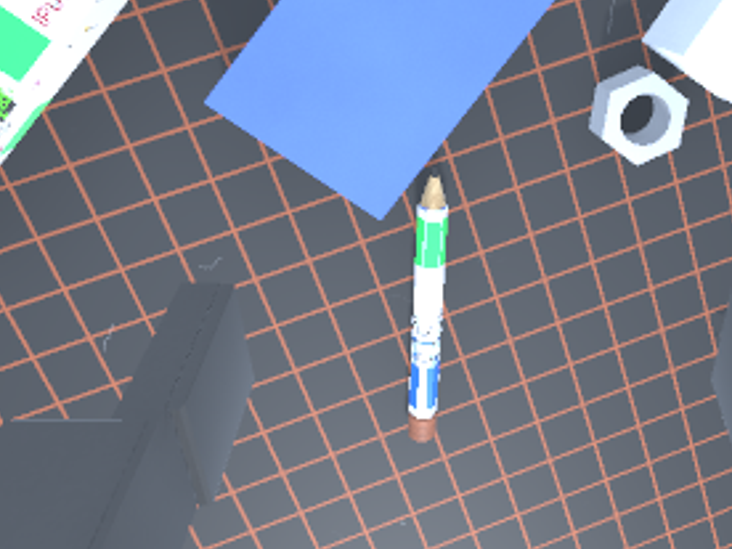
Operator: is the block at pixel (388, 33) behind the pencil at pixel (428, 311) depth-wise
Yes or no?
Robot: No
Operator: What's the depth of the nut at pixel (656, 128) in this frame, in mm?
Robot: 226 millimetres
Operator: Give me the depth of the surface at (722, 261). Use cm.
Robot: 25.4 centimetres
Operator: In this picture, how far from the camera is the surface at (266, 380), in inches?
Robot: 10.5 inches
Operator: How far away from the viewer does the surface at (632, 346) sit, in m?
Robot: 0.267 metres
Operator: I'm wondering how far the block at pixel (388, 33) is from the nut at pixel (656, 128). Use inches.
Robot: 3.8 inches
